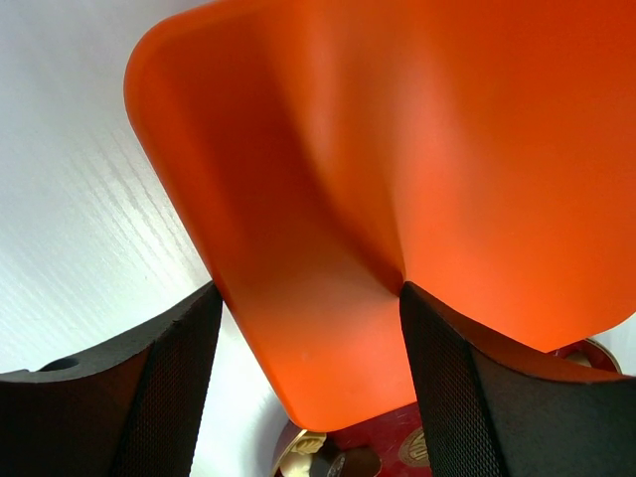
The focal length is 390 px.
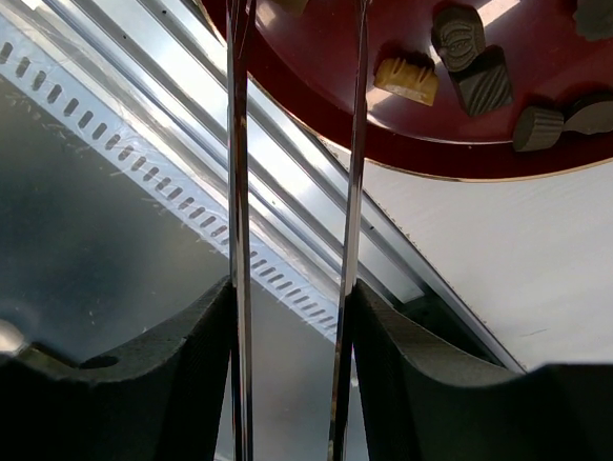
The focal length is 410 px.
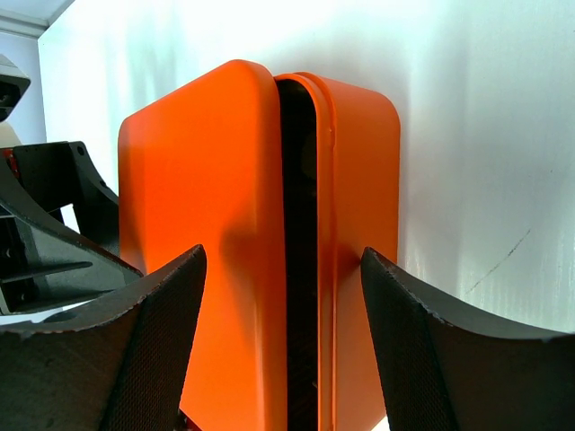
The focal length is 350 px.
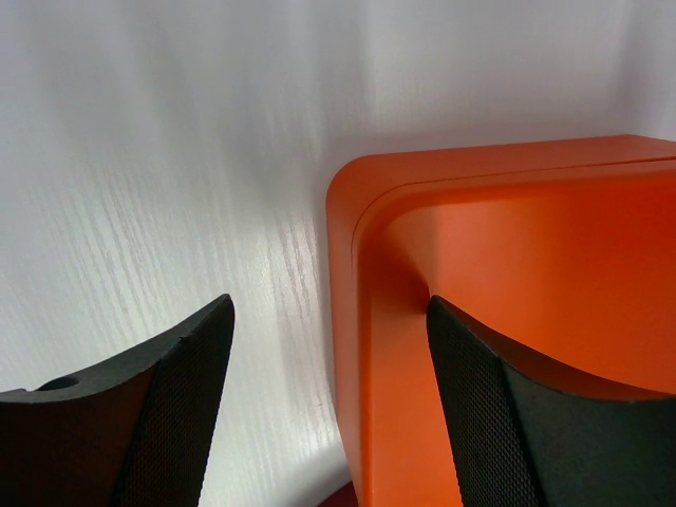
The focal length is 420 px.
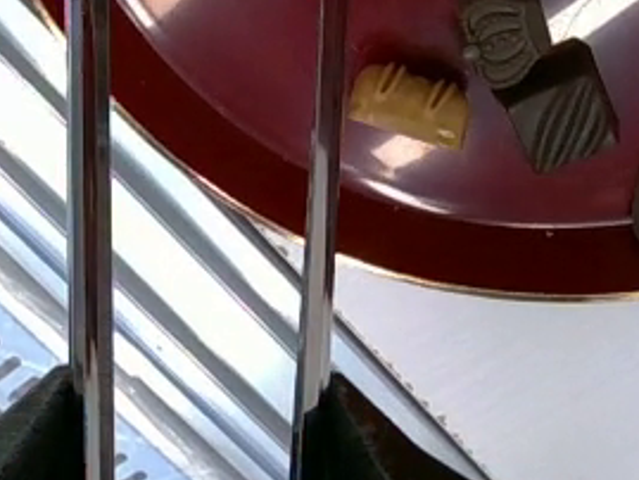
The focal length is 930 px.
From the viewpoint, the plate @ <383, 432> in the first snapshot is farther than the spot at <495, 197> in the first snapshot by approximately 17 centimeters.
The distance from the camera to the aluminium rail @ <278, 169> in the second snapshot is 28 centimeters.
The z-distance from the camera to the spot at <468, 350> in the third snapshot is 6 centimeters.
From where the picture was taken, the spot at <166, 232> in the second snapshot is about 33 centimeters away.
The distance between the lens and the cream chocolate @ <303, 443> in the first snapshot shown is 27 centimeters.
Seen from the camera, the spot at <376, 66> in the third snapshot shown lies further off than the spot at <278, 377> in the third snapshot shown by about 3 centimeters.
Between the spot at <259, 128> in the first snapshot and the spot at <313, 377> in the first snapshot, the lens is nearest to the spot at <259, 128> in the first snapshot.
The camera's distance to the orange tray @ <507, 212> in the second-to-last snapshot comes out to 14 centimeters.
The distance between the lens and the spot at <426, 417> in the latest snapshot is 33 centimeters.
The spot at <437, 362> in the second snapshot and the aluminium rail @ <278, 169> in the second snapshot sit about 22 centimeters from each other.
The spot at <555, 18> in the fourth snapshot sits 18 centimeters from the camera.
